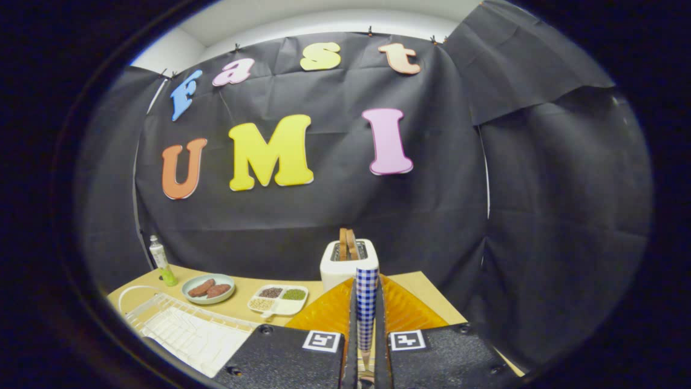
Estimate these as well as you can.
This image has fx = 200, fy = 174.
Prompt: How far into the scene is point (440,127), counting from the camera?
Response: 68 centimeters

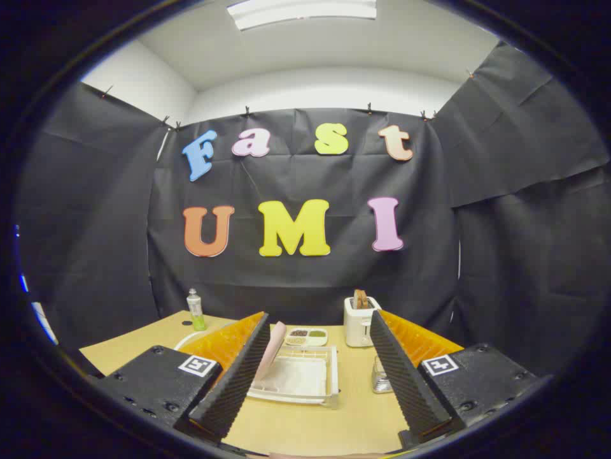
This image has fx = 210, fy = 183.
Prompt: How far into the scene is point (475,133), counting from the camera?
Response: 61 centimeters

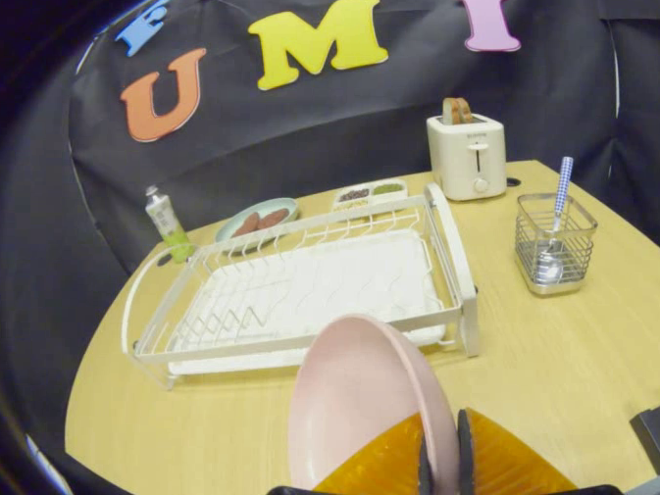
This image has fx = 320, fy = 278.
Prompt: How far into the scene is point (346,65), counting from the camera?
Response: 70 centimeters

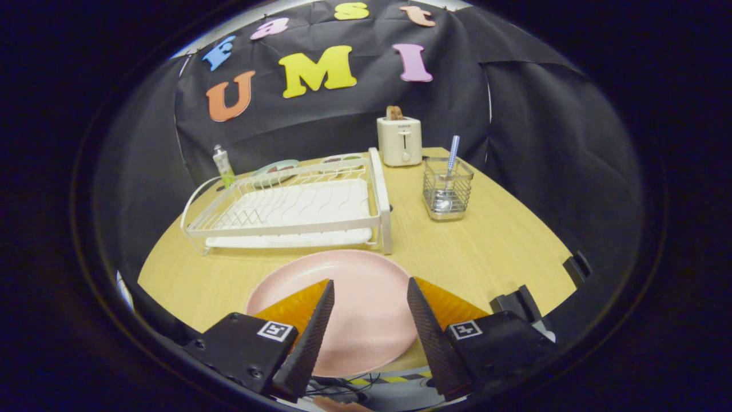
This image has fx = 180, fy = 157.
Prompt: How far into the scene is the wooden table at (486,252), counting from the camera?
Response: 24 centimeters

